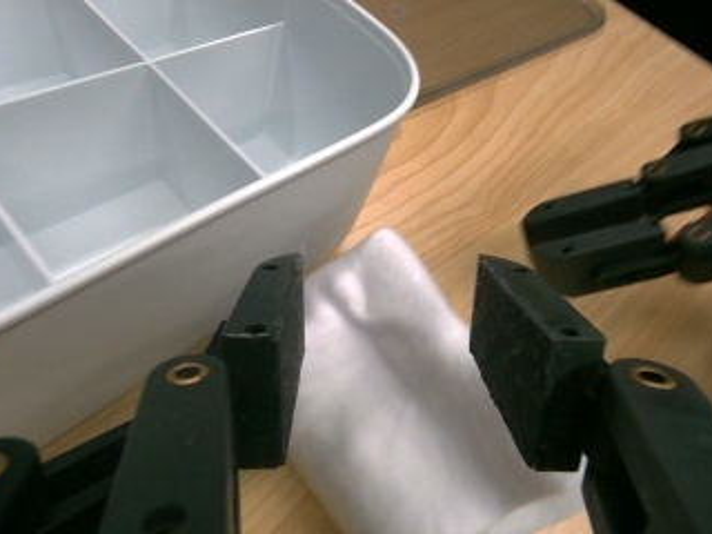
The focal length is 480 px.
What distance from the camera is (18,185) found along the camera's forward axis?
0.215 meters

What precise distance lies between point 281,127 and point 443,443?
202 millimetres

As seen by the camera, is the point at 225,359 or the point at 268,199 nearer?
the point at 225,359

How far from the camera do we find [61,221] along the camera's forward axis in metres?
0.239

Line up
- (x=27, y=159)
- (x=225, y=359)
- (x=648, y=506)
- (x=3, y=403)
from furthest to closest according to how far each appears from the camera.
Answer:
1. (x=27, y=159)
2. (x=3, y=403)
3. (x=225, y=359)
4. (x=648, y=506)

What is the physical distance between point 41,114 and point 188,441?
20.2cm

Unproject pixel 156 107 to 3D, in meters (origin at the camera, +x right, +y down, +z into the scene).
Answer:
(-0.097, -0.078, 0.232)

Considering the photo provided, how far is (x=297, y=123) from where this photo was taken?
28.4 centimetres

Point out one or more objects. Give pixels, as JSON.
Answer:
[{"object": "sock", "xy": [392, 390]}]

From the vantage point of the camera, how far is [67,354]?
15.1 cm

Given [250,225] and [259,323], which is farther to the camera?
[250,225]

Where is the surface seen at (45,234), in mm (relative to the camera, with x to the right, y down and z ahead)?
(-154, -16, 234)

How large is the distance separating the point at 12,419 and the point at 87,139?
0.131 m

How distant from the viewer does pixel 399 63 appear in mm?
218

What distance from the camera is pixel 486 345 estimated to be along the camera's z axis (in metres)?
0.112

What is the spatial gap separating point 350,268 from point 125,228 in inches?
4.71

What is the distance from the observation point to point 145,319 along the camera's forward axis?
6.64 inches

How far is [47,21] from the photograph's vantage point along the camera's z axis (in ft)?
0.908
